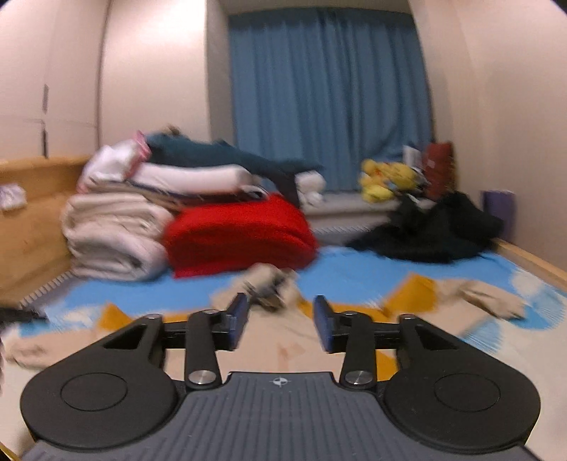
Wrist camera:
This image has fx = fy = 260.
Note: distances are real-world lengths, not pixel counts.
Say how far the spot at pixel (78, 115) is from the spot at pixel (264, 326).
1660 mm
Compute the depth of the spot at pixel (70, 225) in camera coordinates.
1008 mm
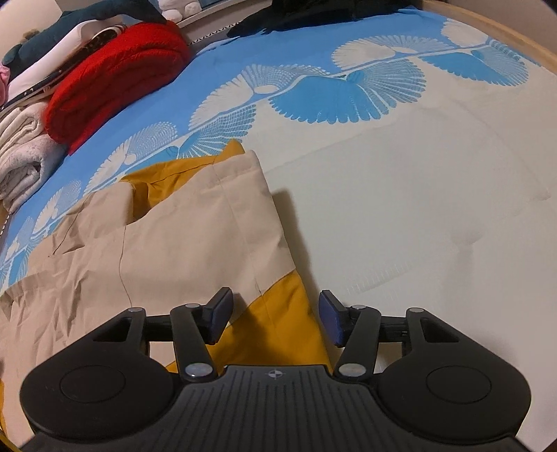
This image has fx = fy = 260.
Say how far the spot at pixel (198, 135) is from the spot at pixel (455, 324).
439 mm
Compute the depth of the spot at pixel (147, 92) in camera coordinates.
675 mm
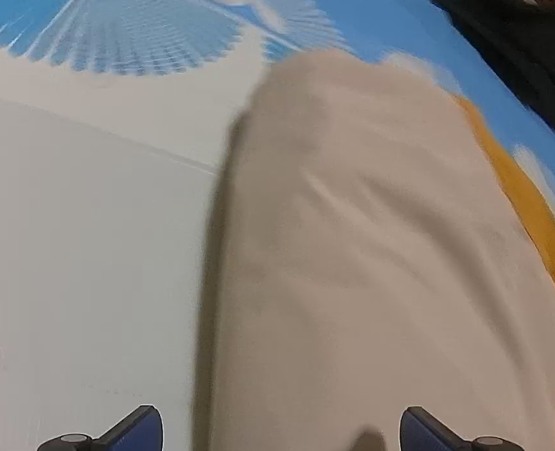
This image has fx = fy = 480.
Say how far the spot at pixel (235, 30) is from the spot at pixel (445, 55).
461 mm
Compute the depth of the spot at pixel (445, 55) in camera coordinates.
702 mm
